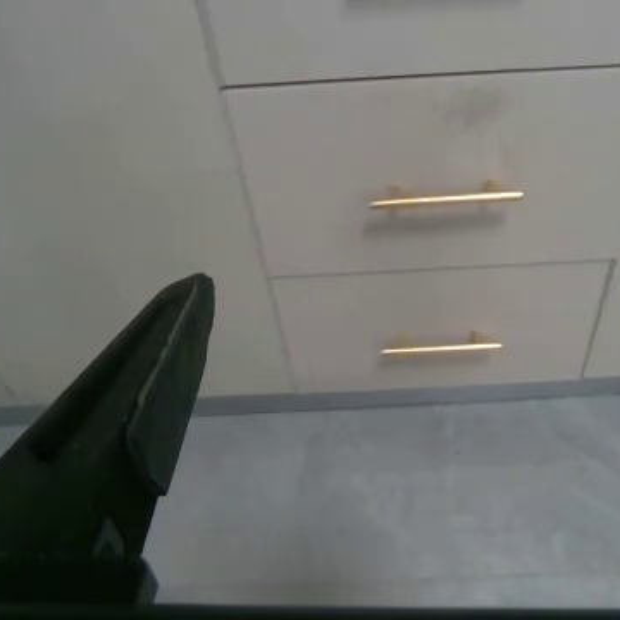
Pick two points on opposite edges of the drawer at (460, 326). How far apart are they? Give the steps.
True size ≈ 40.1 cm
Edges: (285, 336), (595, 320)
Apparent size = √((595 - 285)² + (336 - 320)²) = 310 px
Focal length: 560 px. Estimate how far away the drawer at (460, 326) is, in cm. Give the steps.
Distance from the camera = focal length × true size / apparent size = 560 × 40.1 / 310 = 72.4 cm
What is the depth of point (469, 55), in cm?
48.1
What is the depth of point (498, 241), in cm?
62.6
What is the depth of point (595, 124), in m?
0.53
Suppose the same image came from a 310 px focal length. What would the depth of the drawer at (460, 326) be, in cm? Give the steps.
Distance from the camera = focal length × true size / apparent size = 310 × 40.1 / 310 = 40.1 cm
